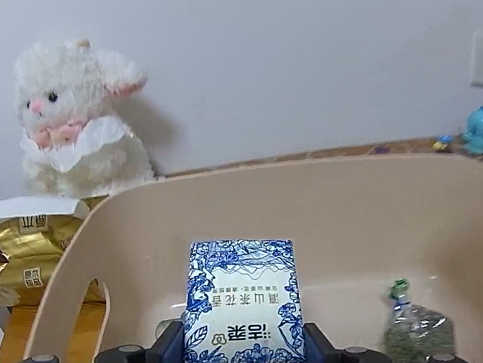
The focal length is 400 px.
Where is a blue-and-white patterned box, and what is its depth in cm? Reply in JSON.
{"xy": [242, 317], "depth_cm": 15.0}
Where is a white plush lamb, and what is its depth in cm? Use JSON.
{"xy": [81, 150], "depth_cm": 38.0}
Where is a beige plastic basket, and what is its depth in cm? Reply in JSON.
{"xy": [364, 222], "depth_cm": 31.3}
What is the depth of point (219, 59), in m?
0.48
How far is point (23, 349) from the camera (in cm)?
32.4
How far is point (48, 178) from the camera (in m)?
0.40
